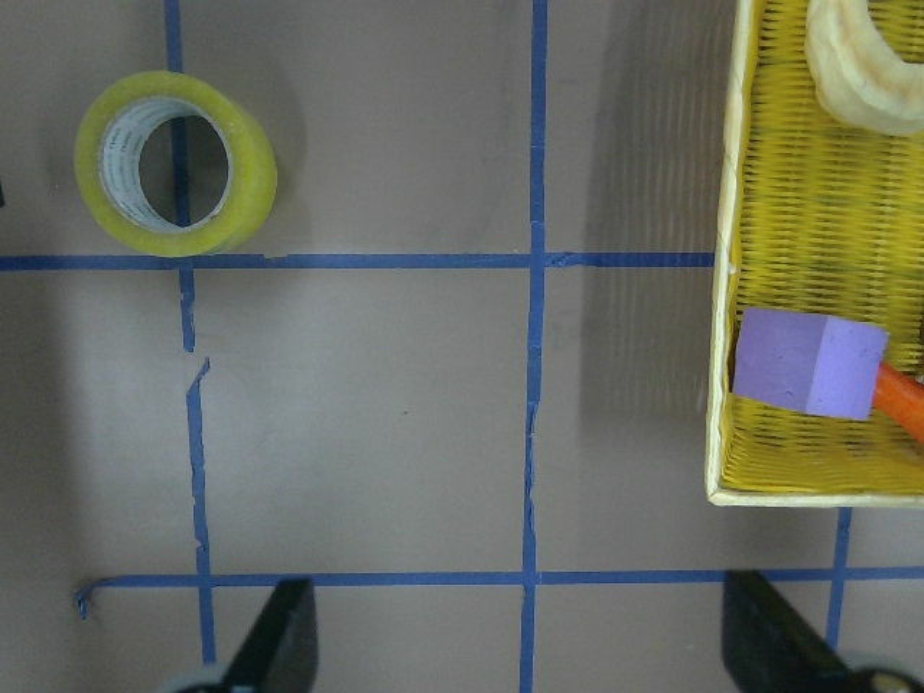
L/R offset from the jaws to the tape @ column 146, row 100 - 205 mm left
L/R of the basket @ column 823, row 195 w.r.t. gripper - Right
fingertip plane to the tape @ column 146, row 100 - 258 mm
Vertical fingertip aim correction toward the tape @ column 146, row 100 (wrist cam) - Up
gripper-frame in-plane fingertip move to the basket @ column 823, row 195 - 229 mm right / 130 mm up
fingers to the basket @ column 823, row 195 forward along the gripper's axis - 311 mm
